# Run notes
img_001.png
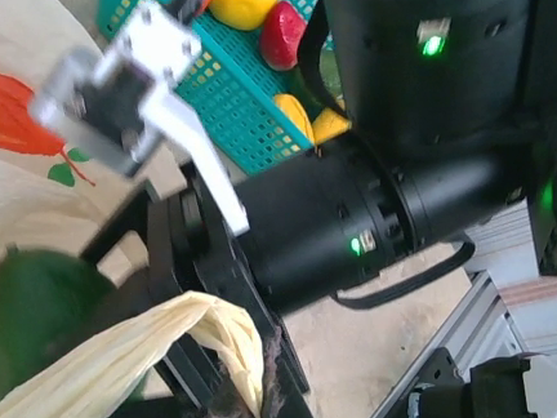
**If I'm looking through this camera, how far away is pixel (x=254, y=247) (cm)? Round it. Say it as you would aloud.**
seventeen centimetres

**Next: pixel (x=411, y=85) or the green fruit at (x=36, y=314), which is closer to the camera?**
pixel (x=411, y=85)

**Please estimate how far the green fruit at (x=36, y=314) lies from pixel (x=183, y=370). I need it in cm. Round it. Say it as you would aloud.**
seven centimetres

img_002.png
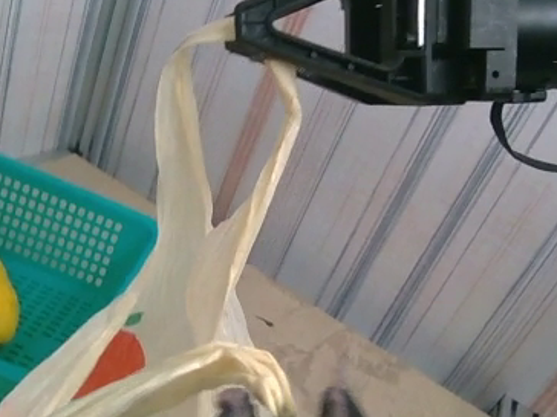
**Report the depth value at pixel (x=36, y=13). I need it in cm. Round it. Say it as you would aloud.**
seventy-six centimetres

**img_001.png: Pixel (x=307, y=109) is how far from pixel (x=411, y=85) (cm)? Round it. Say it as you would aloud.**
forty-five centimetres

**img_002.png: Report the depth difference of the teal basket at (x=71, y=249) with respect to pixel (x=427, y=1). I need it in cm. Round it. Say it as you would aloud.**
forty-three centimetres

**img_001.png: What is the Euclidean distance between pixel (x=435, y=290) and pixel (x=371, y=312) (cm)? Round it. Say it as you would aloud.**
fifteen centimetres

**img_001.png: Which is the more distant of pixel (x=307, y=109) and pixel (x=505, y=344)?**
pixel (x=505, y=344)

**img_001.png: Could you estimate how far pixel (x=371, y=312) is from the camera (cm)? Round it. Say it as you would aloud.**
fifty-seven centimetres

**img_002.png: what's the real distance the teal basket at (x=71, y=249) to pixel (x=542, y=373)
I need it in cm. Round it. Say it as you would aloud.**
sixty centimetres

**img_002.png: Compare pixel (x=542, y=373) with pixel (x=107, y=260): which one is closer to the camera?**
pixel (x=107, y=260)

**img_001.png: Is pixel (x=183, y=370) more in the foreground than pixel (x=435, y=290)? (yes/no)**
yes

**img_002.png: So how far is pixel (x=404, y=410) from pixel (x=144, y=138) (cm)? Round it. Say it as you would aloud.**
fifty-four centimetres

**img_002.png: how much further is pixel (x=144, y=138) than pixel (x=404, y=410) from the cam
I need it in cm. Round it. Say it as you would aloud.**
twenty-two centimetres

